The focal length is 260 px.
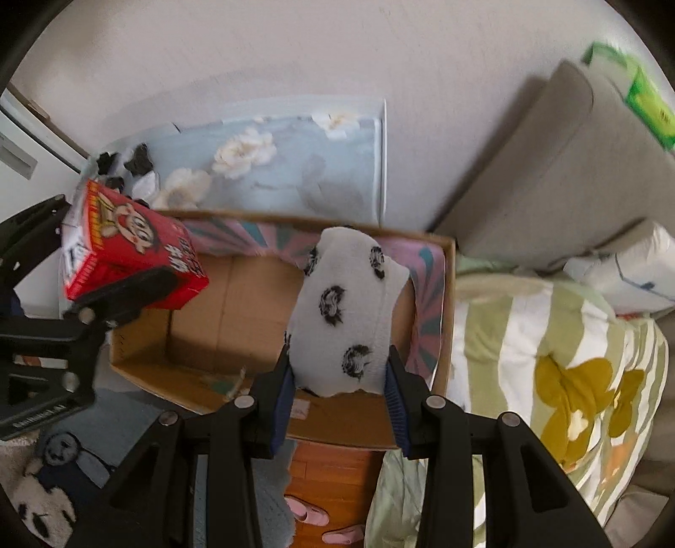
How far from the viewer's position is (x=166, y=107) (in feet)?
0.97

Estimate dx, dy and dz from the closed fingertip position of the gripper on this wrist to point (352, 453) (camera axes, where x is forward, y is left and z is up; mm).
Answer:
(710, -59, -601)

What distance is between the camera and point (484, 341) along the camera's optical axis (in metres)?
0.37

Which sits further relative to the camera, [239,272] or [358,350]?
[239,272]

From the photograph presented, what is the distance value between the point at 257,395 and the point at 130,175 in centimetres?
49.8

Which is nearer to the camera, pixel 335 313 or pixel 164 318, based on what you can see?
pixel 335 313

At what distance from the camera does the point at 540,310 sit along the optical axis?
0.32 metres

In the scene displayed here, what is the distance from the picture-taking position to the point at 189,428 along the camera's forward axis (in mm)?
65

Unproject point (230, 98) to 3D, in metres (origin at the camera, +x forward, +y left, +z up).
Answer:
(0.297, 0.163, 0.287)

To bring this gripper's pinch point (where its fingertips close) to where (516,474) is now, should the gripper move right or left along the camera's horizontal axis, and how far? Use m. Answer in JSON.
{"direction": "right", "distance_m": 0.046}

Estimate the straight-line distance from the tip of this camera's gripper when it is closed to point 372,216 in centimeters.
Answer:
21.2

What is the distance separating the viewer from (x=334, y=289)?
0.11 metres

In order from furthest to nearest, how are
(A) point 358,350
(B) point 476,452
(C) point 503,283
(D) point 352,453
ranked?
1. (D) point 352,453
2. (C) point 503,283
3. (A) point 358,350
4. (B) point 476,452

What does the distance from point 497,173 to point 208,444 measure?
432mm

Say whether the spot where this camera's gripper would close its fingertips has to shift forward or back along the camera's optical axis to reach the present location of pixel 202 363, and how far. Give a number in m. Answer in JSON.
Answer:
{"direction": "forward", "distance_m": 0.143}

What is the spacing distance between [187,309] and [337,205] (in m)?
0.23

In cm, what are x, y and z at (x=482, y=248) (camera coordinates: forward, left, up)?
(43.7, -27.8, 7.0)

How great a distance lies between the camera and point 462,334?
39.3 cm

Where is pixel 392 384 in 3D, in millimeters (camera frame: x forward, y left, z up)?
(93, -21, -38)

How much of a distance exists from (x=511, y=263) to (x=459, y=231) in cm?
13.4

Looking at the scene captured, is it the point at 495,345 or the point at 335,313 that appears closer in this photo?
the point at 335,313

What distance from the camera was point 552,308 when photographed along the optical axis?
31.3 cm

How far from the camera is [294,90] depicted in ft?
0.93

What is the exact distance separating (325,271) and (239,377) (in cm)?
20.1

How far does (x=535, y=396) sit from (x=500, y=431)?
1.349 feet

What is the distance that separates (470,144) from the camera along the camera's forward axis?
1.101ft

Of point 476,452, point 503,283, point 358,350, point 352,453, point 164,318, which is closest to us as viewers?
point 476,452
